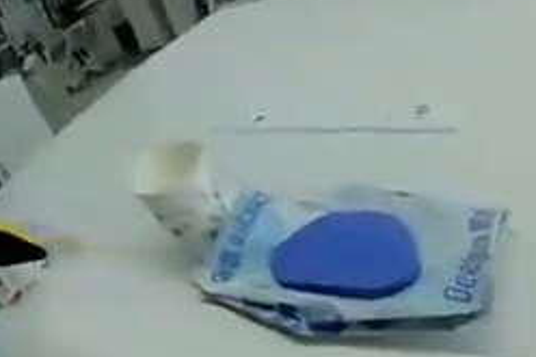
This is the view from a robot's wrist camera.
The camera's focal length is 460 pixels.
Q1. How wide must the gripper open to fit around the cup, in cm?
A1. 5.8

Q2. Estimate depth: the cup. Give it in cm.
A2. 33.8

